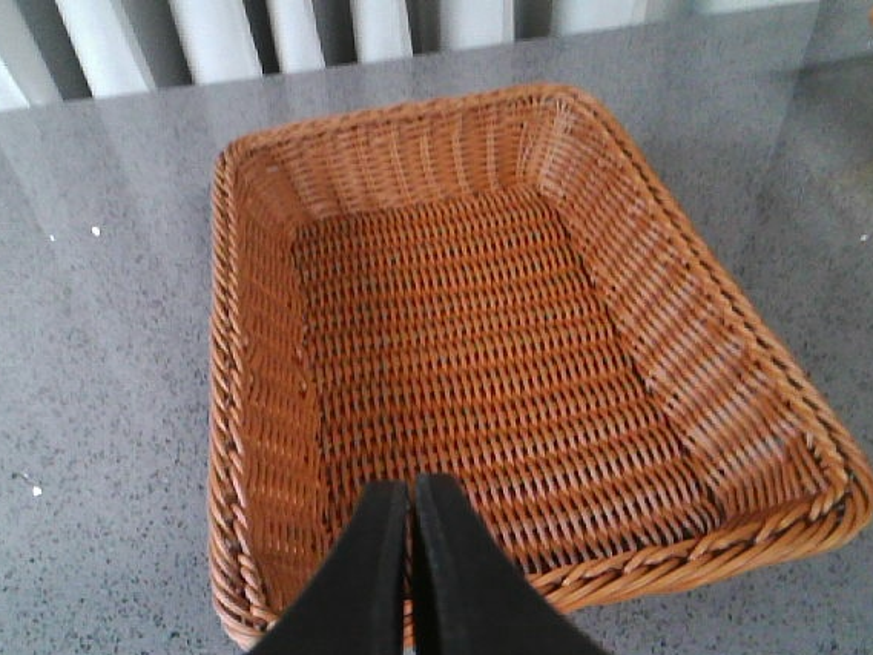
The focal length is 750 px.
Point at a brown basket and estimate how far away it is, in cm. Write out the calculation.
Location: (264, 444)
Edges: (212, 400), (757, 317)
Span in pixels = √((757 − 212)² + (400 − 317)²) = 551 px
True span ≈ 24.0 cm
Distance from the camera = focal length × true span / span in pixels = 750 × 24.0 / 551 = 32.7 cm
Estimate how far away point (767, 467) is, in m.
0.311
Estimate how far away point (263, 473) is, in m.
0.308
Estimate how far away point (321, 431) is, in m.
0.374
